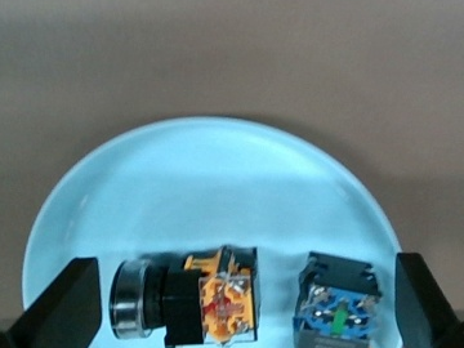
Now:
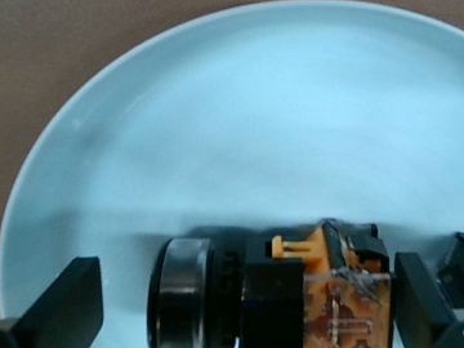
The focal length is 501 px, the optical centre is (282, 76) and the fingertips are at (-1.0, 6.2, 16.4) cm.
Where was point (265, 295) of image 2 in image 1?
[177, 291]
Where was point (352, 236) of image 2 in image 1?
[238, 255]
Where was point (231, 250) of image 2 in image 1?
[161, 265]
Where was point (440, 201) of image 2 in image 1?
[298, 233]
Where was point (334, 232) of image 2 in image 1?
[227, 253]
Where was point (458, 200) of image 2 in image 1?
[309, 232]
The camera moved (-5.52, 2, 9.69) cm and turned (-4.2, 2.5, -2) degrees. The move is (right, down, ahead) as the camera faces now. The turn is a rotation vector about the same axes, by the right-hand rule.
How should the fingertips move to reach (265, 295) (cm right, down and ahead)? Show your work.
Match in image 1: (177, 291)
Lens distortion: small
Corrected for the turn = (177, 291) rotated by (4.2, -2.5, 2) degrees = (151, 247)
Disparity in x = 151 - 265 = -114 px
Pixels from centre = 151 - 282 = -131 px
Depth = (focal length × move right - pixels from centre × move ahead) / disparity = (501 × (-5.52) - (-131) × 9.69) / (-114) = (-2765.52 - (-1269.39)) / (-114) = -1496.13 / (-114) = 13.1 cm
Right of the camera = (x - centre x) × depth / focal length = (265 - 282) × 13.1 / 501 = -0.4 cm
Down from the camera = (y - centre y) × depth / focal length = (295 - 76) × 13.1 / 501 = 5.7 cm
Offset = (right, down, depth) - fingertips = (-0.4, 5.7, 13.1) - (-1.0, 6.2, 16.4) = (0.6, -0.5, -3.3) cm
Between the fingers? maybe
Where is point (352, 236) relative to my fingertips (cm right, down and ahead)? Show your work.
Match in image 1: (238, 255)
Lens distortion: small
Corrected for the turn = (238, 255) rotated by (4.2, -2.5, 2) degrees = (212, 213)
Disparity in x = 212 - 352 = -140 px
Pixels from centre = 212 - 282 = -70 px
Depth = (focal length × move right - pixels from centre × move ahead) / disparity = (501 × (-5.52) - (-70) × 9.69) / (-140) = (-2765.52 - (-678.3)) / (-140) = -2087.22 / (-140) = 14.9 cm
Right of the camera = (x - centre x) × depth / focal length = (352 - 282) × 14.9 / 501 = 2.1 cm
Down from the camera = (y - centre y) × depth / focal length = (236 - 76) × 14.9 / 501 = 4.8 cm
Offset = (right, down, depth) - fingertips = (2.1, 4.8, 14.9) - (-1.0, 6.2, 16.4) = (3.1, -1.4, -1.5) cm
Between the fingers? maybe
